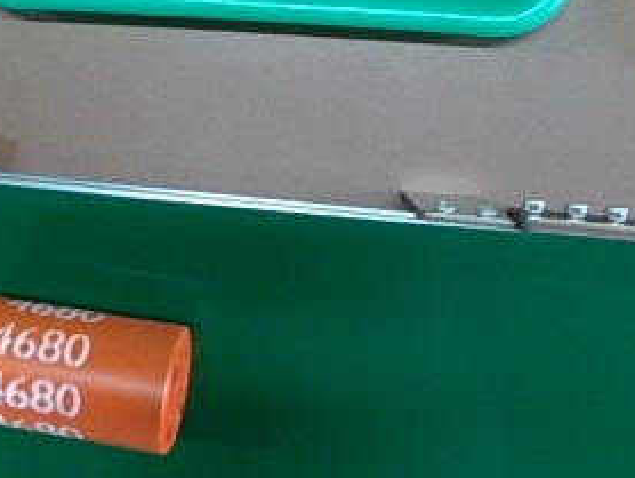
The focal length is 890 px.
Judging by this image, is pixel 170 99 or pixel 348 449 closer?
pixel 348 449

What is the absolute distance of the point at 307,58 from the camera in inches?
14.85

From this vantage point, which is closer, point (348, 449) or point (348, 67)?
point (348, 449)

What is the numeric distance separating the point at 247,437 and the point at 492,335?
3.80 inches

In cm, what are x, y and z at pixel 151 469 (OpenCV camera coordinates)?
(-6.3, 8.7, 33.5)

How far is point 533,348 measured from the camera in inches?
12.75

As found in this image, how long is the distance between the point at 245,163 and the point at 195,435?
4.73 inches

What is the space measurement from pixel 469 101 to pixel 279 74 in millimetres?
81

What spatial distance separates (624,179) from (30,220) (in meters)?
0.243

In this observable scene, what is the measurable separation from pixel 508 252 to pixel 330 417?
87 millimetres

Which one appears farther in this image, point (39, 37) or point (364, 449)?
point (39, 37)

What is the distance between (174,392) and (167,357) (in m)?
0.013

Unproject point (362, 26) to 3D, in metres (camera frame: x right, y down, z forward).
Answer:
(0.018, -0.090, 0.373)

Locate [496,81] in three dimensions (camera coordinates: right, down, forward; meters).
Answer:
(0.074, -0.066, 0.377)

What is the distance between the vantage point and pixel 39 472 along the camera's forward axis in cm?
33.6

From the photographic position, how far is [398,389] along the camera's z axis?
0.327 metres

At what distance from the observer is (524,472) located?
1.089ft

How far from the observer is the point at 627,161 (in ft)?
1.250

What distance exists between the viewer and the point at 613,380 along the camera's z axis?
1.067ft

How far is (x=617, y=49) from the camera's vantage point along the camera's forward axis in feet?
1.223

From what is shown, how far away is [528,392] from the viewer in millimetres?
327
